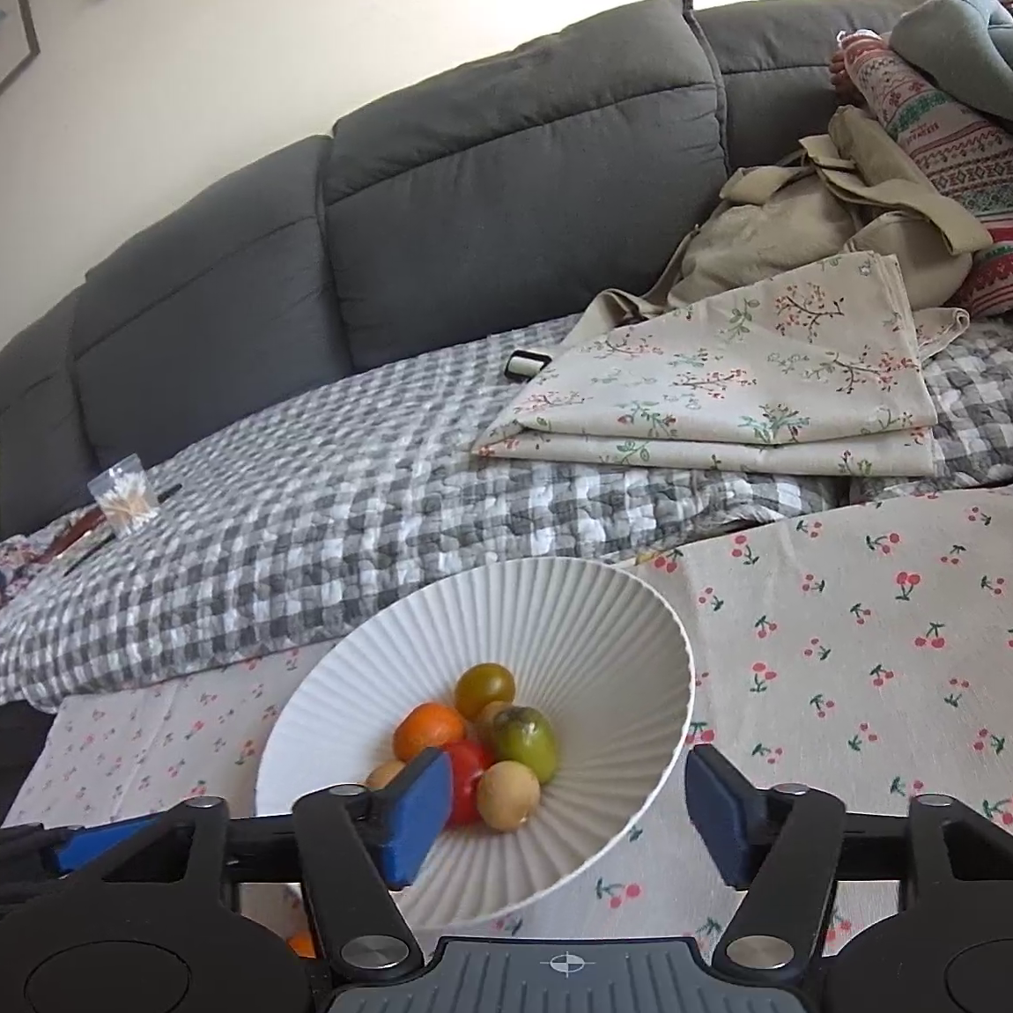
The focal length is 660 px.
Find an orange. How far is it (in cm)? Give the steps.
Location: (428, 726)
Opposite edges: (393, 741), (459, 714)
Size in pixels = √((459 - 393)² + (741 - 714)²) = 71 px
Physical size ≈ 3.4 cm
Depth = focal length · physical size / size in pixels = 660 · 3.4 / 71 = 31.6 cm
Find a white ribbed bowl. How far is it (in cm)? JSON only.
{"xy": [595, 651], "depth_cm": 31.4}
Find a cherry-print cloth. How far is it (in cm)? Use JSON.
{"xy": [878, 654], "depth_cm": 28.0}
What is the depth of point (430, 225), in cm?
75.5
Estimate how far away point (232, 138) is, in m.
0.864
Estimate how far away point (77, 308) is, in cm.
92.3
